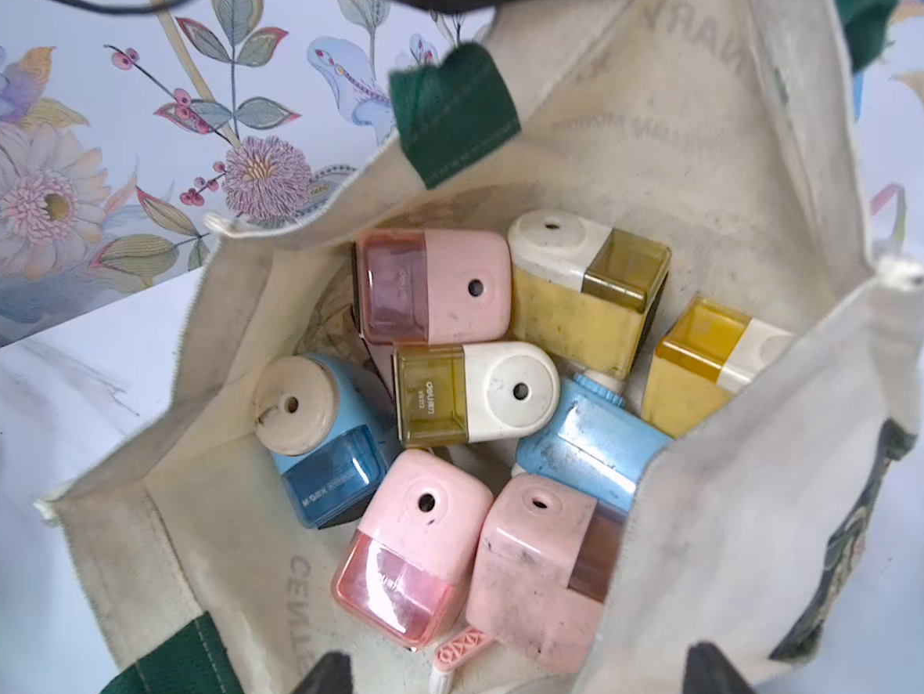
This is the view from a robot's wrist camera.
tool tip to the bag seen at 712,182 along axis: 186 millimeters
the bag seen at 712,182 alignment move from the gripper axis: right by 88 millimeters; up by 60 millimeters
